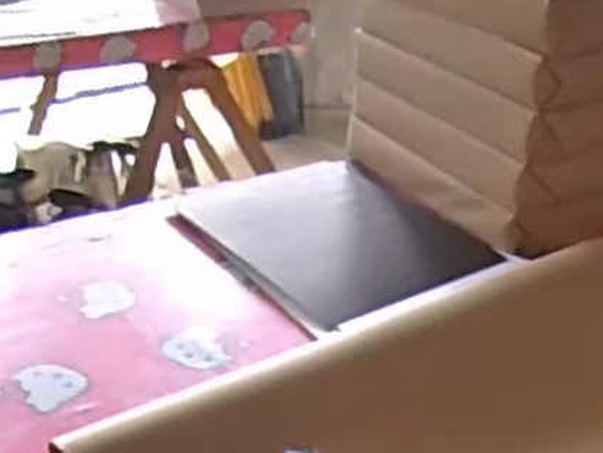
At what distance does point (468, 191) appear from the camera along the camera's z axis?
1.205 meters

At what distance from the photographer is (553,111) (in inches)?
42.18

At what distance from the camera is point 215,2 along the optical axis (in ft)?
7.144

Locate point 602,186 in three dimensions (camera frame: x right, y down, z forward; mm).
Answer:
(353, -47, 1158)

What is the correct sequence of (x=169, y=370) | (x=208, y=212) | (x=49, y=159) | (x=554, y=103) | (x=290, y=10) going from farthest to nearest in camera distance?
(x=49, y=159)
(x=290, y=10)
(x=208, y=212)
(x=554, y=103)
(x=169, y=370)

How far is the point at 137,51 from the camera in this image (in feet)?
7.051

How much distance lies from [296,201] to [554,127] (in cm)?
35.7

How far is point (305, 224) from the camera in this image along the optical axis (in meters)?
1.223

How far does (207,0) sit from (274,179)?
0.930m

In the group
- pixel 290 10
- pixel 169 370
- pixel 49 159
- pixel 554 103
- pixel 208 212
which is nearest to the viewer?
pixel 169 370

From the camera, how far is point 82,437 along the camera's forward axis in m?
0.764

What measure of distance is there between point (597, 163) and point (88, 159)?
172.8 centimetres

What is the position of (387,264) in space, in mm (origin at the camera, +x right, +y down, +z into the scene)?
(100, 44, 1157)

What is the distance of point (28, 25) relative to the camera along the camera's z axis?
2181 mm

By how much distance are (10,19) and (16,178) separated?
404mm

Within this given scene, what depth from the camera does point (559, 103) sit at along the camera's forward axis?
1066mm

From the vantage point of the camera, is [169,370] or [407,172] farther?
[407,172]

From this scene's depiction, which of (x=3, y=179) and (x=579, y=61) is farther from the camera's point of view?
(x=3, y=179)

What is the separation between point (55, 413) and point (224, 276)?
285 mm

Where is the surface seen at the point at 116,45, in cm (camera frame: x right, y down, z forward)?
(-38.5, -37.7, 213.2)

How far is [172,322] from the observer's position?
40.91 inches

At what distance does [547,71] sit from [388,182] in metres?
0.369

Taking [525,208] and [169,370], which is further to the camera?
[525,208]
